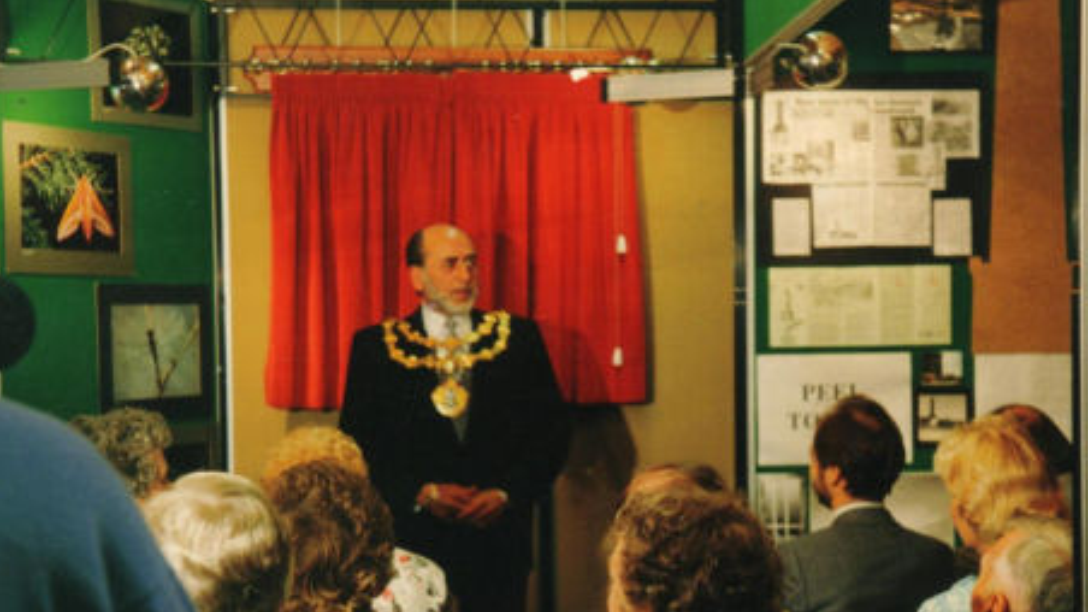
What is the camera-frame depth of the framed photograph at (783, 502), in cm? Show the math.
Opposite edges: (780, 471), (780, 541)
Real span parallel to the image plane ≈ 20.6 cm
Span in pixels = 541 - 471 = 70 px
Focal length ≈ 1190 px
Distance from the camera = focal length × real span / span in pixels = 1190 × 20.6 / 70 = 350.2 cm
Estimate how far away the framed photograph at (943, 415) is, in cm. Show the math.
Opposite edges: (916, 417), (970, 417)
Real span parallel to the image plane ≈ 15.8 cm
Span in pixels = 970 - 916 = 54 px
Distance from the camera = focal length × real span / span in pixels = 1190 × 15.8 / 54 = 348.2 cm
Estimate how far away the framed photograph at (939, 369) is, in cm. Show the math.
Opposite edges: (919, 370), (965, 370)
Real span parallel to the image plane ≈ 13.3 cm
Span in pixels = 965 - 919 = 46 px
Distance from the camera = focal length × real span / span in pixels = 1190 × 13.3 / 46 = 344.1 cm
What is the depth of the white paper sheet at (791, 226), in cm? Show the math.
Opposite edges: (790, 197), (790, 257)
Real span parallel to the image plane ≈ 17.2 cm
Span in pixels = 257 - 197 = 60 px
Distance from the camera = focal length × real span / span in pixels = 1190 × 17.2 / 60 = 341.1 cm
